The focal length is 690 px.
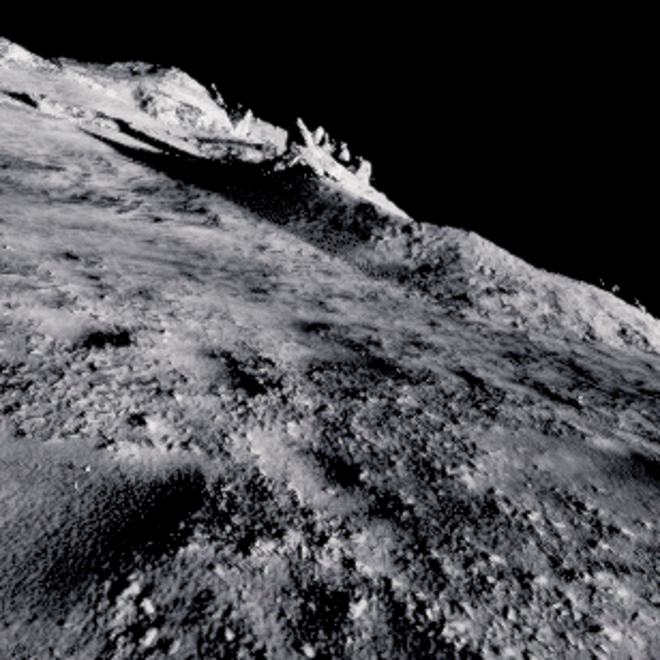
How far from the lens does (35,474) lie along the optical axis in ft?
9.18

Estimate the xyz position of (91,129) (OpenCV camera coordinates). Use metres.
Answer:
(-13.48, -11.32, 36.67)

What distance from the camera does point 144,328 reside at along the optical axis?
18.2 feet

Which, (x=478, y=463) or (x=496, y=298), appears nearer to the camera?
(x=478, y=463)

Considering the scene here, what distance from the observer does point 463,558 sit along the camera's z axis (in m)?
3.25

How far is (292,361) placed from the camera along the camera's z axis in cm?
620

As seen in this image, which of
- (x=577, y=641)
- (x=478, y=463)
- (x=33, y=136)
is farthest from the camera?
(x=33, y=136)

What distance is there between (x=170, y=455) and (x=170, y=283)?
17.3ft

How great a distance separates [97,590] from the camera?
226 cm

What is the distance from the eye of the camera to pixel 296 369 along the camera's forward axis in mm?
5934

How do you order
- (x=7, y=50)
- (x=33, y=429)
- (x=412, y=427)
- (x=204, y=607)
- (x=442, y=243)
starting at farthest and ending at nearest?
(x=7, y=50), (x=442, y=243), (x=412, y=427), (x=33, y=429), (x=204, y=607)

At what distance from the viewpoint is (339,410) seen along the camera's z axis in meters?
5.08

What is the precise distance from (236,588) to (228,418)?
1.70m

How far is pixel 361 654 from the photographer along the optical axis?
7.82 ft

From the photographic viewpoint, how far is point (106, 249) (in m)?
10.3

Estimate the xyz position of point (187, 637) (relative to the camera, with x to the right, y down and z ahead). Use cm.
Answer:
(-43, 89, 218)

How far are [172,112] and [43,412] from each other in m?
50.9

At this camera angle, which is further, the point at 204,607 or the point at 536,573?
the point at 536,573

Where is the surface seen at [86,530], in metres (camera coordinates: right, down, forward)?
(-0.88, 0.70, 2.54)

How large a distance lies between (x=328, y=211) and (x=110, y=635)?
2729 cm

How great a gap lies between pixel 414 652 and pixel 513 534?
51.8 inches

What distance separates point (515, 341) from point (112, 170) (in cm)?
2172

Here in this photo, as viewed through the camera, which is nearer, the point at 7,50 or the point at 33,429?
the point at 33,429
